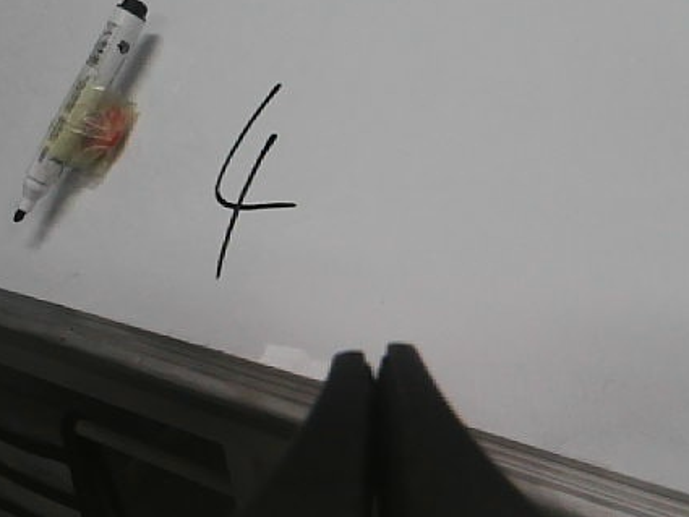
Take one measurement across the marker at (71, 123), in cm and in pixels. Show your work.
Real span ≈ 13.8 cm
Opposite edges: (18, 221), (138, 2)
Span in the image = √((138 - 18)² + (221 - 2)²) = 250 px
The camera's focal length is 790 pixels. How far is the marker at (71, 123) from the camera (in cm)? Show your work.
Depth = focal length × real span / span in the image = 790 × 13.8 / 250 = 43.6 cm
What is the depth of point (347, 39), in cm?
37.5
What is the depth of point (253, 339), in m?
0.346
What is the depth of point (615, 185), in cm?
28.8
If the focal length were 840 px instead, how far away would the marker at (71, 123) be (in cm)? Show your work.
Depth = focal length × real span / span in the image = 840 × 13.8 / 250 = 46.4 cm
